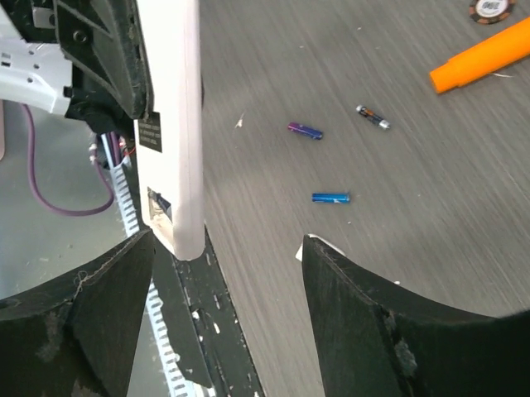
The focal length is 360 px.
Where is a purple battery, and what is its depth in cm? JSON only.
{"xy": [298, 128], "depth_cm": 44.5}
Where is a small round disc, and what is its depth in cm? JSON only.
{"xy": [486, 16], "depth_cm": 37.8}
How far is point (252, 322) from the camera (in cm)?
44.0
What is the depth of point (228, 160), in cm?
49.0
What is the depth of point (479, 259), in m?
0.35
